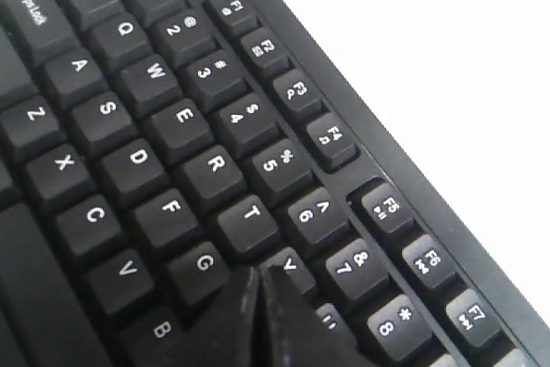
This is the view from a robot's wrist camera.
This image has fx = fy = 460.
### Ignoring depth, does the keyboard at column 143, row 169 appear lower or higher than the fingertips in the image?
Higher.

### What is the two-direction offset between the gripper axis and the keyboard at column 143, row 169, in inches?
Left 1.3 inches and up 1.3 inches.

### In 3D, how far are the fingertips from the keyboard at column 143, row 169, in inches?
2.2 inches.

